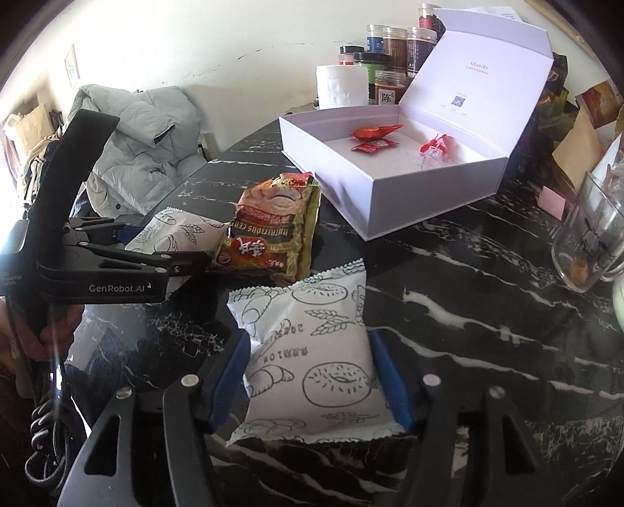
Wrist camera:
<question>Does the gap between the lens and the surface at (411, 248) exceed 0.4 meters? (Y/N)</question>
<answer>N</answer>
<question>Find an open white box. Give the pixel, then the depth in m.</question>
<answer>(429, 195), 0.19 meters</answer>
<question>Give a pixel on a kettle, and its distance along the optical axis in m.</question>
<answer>I don't see any kettle in this image.</answer>
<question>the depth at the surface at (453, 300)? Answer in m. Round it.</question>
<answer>0.15 meters</answer>
